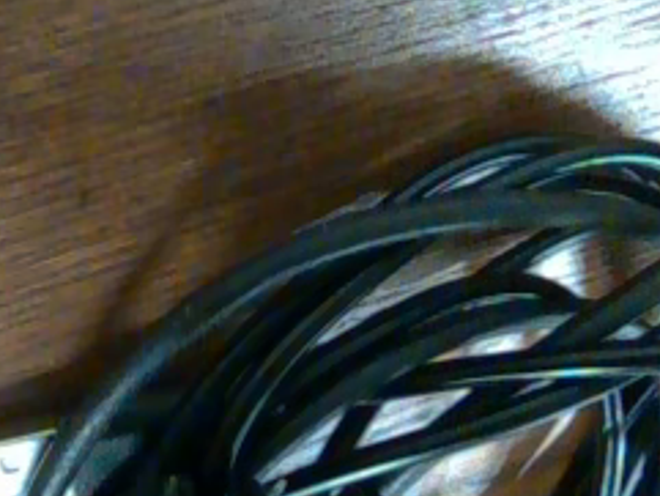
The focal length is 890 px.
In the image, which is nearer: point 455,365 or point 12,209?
point 12,209

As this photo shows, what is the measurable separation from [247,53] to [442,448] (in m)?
0.057

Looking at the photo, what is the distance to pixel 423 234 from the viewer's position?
105mm

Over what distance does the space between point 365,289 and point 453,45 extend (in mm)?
30

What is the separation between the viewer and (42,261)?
3.71 inches

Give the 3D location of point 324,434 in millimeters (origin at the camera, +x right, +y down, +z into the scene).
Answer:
(-1, 24, 115)

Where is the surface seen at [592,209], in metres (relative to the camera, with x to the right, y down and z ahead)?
(0.033, -0.005, 0.116)

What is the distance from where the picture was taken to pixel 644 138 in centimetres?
12.7

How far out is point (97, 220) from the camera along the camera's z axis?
9.5 cm

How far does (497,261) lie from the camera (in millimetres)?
121

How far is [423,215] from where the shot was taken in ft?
0.342

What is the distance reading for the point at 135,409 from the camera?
0.105 meters

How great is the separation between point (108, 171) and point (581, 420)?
0.092 metres

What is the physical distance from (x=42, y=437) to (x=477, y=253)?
6.0 cm

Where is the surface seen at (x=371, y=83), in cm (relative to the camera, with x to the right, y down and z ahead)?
(0.4, -1.9, 10.3)

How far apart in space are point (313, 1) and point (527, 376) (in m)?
0.055

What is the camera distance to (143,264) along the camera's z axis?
10.0 centimetres

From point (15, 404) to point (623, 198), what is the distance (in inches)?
3.19

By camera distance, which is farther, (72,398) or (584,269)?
(584,269)

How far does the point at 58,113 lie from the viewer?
0.087m

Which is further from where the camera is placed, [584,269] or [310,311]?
[584,269]
